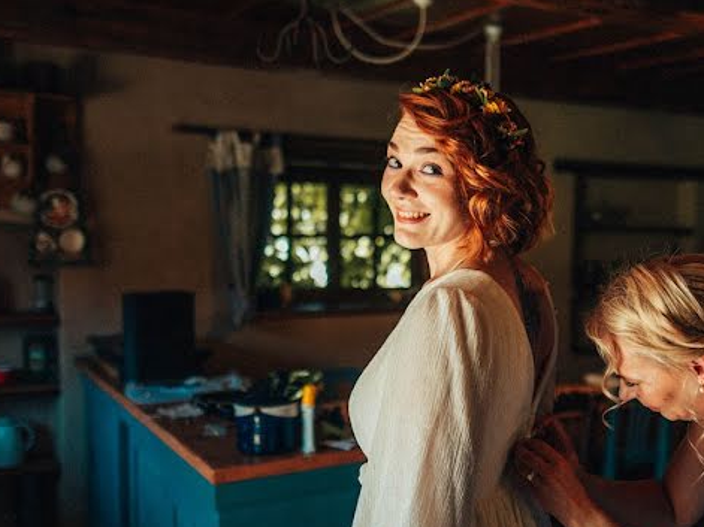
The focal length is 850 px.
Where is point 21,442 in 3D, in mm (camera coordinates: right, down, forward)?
(-1567, 865, 4298)

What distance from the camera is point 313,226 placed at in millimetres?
5169

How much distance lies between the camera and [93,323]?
4.58 m

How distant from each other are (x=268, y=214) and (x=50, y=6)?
1.44 meters

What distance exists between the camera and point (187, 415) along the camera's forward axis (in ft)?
10.4

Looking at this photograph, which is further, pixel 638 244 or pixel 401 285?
pixel 638 244

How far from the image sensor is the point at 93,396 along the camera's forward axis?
430 centimetres

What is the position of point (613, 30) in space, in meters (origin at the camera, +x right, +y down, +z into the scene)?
(1.42, -1.26, 4.54)

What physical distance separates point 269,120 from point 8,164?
1.39 m

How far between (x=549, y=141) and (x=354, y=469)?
385cm

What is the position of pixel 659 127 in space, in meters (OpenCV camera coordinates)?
(2.38, -1.06, 6.41)

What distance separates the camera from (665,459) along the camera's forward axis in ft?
11.6

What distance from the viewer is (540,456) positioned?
1403mm

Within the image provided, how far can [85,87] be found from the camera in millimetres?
4570

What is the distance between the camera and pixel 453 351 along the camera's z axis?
4.09ft

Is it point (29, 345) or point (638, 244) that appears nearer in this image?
point (29, 345)

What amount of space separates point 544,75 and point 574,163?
0.78 metres

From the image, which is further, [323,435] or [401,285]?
[401,285]

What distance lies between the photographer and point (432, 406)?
48.6 inches

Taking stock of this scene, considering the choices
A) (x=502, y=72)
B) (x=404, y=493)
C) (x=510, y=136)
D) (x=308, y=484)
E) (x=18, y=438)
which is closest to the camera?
(x=404, y=493)

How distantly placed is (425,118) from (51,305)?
137 inches

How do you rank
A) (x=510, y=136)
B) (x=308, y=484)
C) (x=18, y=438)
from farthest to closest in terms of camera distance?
(x=18, y=438) → (x=308, y=484) → (x=510, y=136)

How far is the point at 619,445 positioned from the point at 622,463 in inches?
3.9
